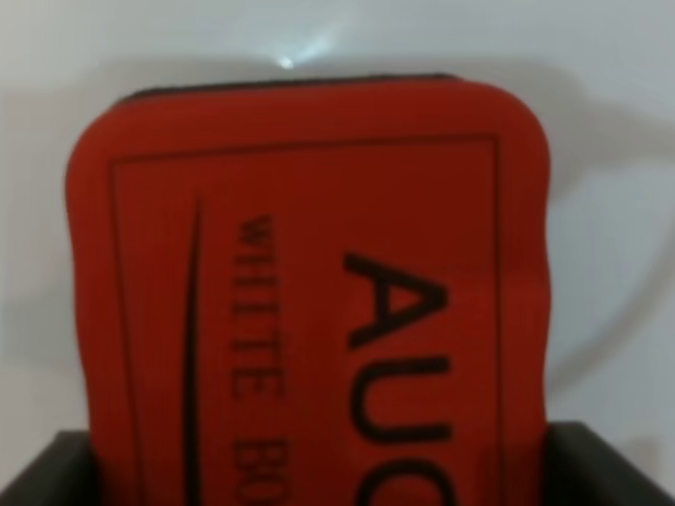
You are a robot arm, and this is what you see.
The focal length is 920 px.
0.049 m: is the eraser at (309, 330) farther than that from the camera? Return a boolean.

True

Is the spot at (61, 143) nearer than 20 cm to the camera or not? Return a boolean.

True

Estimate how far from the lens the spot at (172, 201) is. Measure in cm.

Around 10.3 cm

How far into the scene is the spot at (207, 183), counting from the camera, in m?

Around 0.103 m

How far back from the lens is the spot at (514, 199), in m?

Around 0.106 m

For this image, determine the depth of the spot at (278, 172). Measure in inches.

Around 4.1 in

